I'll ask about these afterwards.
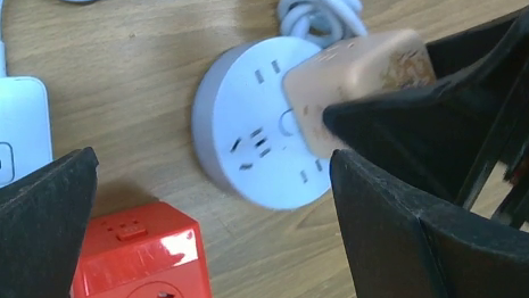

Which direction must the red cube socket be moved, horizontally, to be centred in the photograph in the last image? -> right
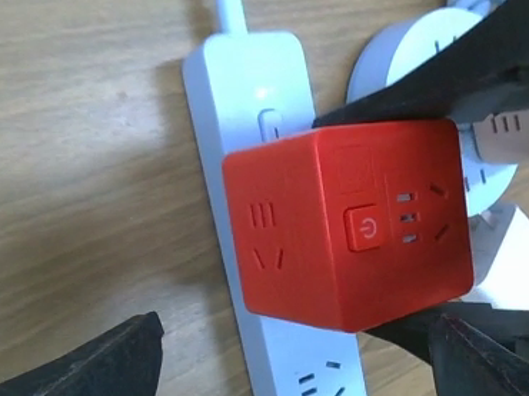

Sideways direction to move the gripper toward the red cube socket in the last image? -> right
